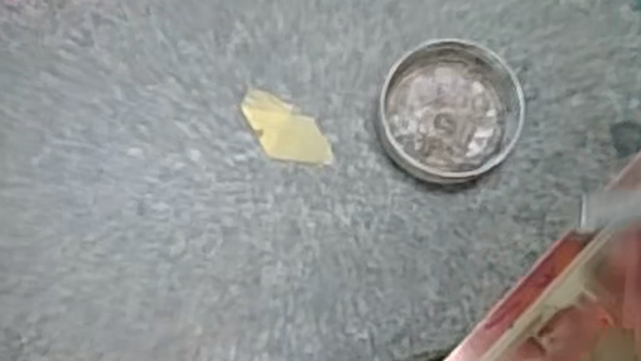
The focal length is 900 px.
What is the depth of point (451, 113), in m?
0.37
